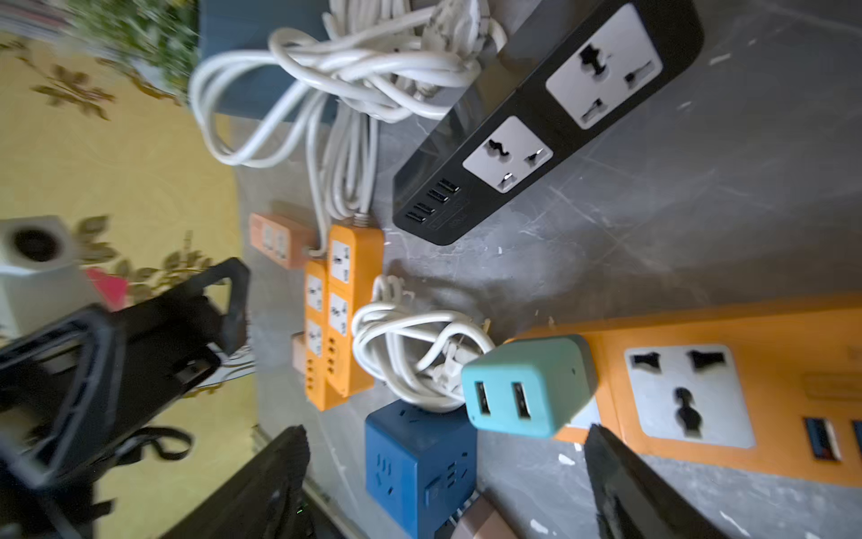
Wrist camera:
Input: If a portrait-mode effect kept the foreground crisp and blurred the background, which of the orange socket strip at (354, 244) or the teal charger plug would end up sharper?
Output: the teal charger plug
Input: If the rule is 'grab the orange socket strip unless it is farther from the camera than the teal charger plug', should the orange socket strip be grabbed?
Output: no
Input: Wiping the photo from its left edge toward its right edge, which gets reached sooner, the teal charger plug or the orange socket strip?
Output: the orange socket strip
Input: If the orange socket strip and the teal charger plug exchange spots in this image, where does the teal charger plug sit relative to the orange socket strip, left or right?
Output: left
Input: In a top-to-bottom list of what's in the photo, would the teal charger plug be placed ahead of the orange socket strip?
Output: no
